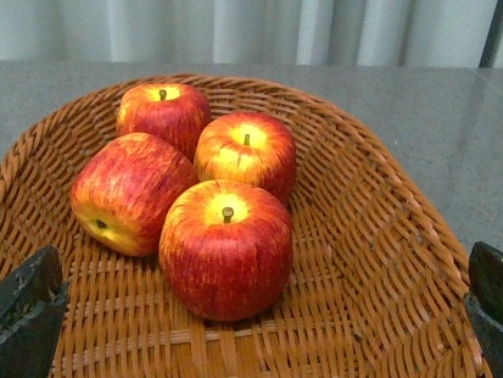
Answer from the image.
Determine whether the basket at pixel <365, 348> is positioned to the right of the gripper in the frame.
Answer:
yes
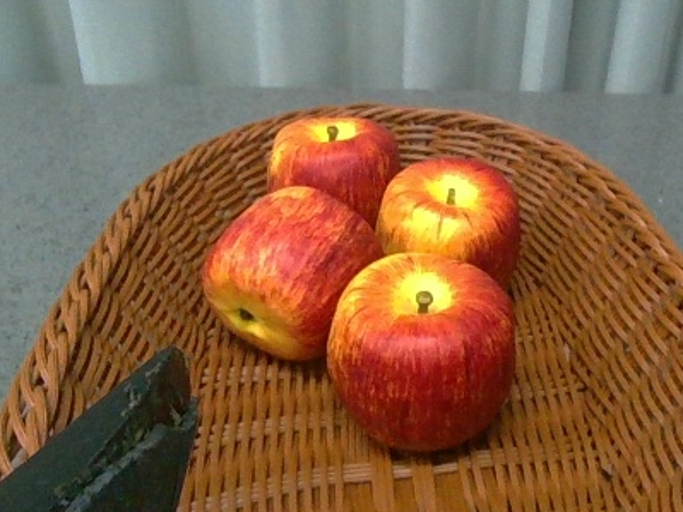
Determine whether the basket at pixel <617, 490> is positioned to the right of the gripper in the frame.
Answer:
yes
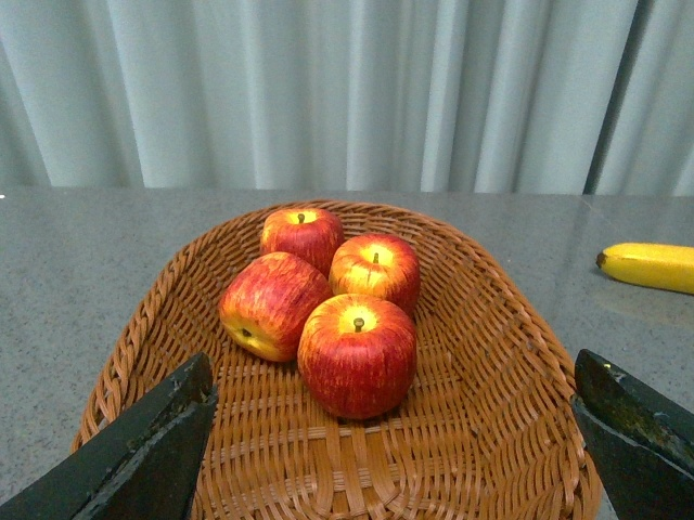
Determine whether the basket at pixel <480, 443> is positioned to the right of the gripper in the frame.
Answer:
yes
